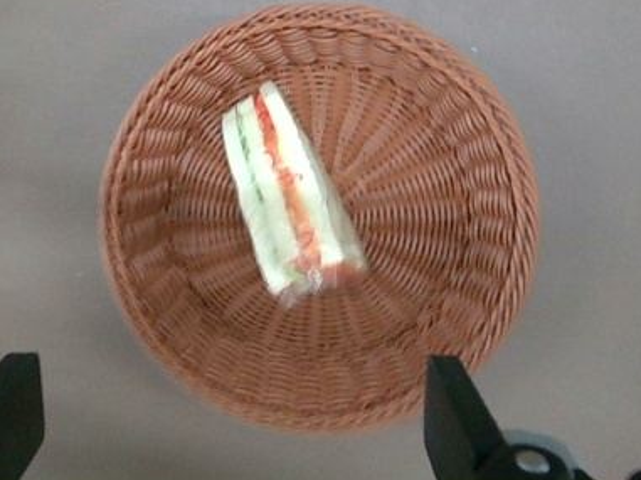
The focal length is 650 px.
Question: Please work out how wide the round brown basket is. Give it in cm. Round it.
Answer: 29 cm

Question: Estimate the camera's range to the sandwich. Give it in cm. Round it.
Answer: 39 cm

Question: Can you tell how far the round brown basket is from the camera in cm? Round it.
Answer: 48 cm

